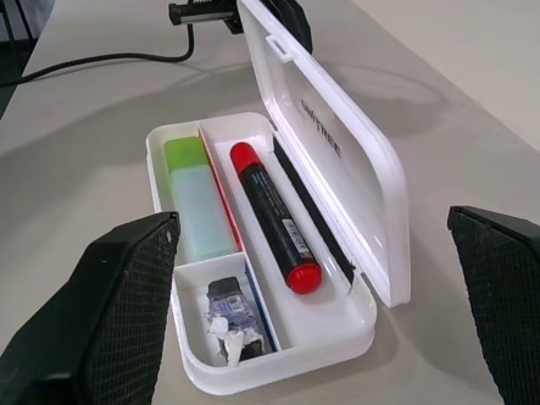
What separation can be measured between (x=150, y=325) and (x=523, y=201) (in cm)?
27.6

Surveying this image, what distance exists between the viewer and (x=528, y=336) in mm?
73

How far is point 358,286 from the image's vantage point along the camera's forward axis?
0.736 ft

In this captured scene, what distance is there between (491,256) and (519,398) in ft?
0.078

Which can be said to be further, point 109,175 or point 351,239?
point 109,175

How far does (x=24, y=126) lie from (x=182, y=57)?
6.28 inches

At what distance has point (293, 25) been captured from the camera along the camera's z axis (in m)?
0.322

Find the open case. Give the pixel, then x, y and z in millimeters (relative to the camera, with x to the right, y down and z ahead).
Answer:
(260, 229), at (-6, 16, 275)

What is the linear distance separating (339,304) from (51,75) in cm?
36.3

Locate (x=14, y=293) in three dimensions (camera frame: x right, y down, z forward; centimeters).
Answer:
(-13.1, 4.6, 24.6)

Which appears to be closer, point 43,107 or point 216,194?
point 216,194

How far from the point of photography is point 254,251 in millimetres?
262

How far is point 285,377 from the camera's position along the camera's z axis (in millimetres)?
203

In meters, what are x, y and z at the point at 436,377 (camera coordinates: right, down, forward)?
(0.070, 0.073, 0.200)

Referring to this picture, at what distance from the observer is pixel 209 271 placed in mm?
241

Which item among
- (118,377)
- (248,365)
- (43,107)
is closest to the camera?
(118,377)

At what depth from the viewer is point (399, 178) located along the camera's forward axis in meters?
0.151

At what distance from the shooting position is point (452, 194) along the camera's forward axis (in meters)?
0.301
